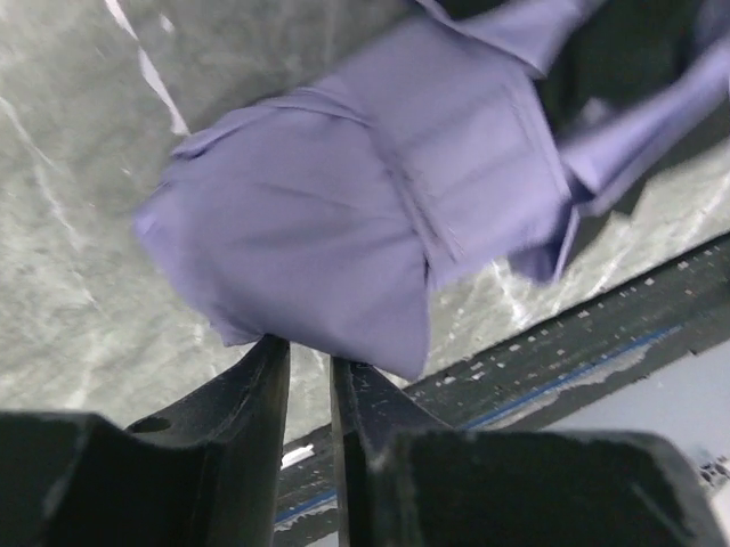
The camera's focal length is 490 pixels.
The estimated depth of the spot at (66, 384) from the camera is 6.6 in.
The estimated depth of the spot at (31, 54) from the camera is 4.0 in.
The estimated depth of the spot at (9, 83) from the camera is 4.1 in.
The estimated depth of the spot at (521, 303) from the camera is 9.6 in.
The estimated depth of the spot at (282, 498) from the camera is 11.1 in.
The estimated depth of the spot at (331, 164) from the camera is 4.1 in.
